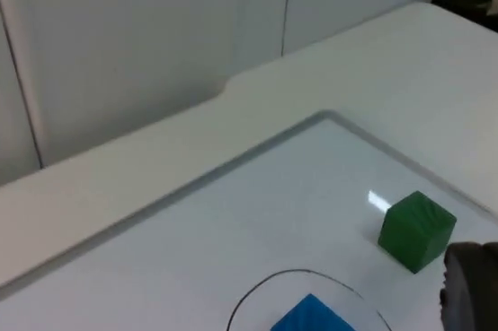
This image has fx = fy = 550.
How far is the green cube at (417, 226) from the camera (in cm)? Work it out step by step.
Real size ≈ 6.8 cm
Endpoints: (394, 257), (436, 204)
Apparent size = √((436 - 394)² + (257 - 204)²) = 68 px
Distance from the camera = focal length · real size / apparent size = 550 · 6.8 / 68 = 55.0 cm
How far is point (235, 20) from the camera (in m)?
0.77
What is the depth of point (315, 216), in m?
0.60
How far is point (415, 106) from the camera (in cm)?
80.1
